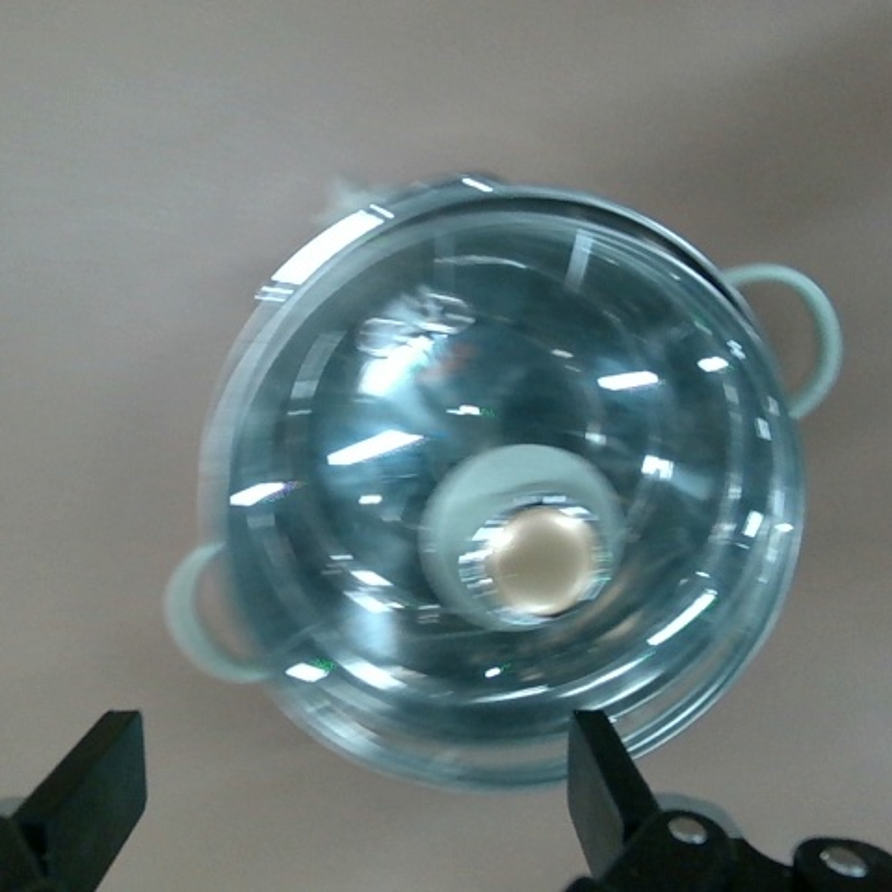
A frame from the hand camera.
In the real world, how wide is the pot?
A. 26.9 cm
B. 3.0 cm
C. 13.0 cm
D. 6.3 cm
A
